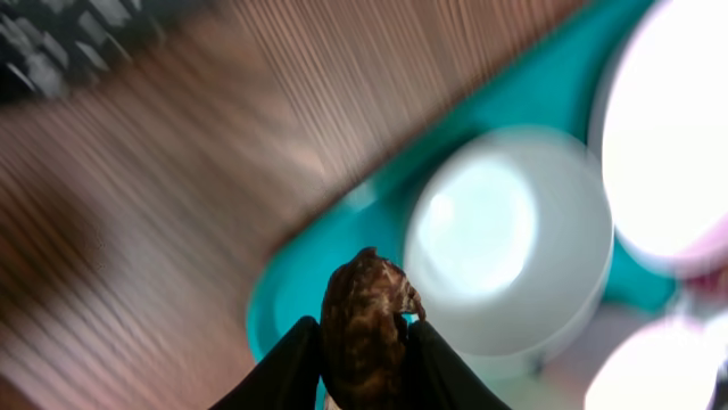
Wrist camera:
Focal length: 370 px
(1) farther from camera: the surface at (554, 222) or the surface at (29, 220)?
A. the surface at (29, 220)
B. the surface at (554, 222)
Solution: B
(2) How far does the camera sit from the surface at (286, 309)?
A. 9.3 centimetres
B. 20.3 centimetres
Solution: B
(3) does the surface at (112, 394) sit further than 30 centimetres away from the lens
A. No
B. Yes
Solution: A
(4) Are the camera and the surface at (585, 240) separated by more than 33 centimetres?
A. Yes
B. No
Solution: B
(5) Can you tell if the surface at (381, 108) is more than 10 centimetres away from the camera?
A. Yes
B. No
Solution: A
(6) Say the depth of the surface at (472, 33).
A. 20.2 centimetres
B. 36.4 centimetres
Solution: A
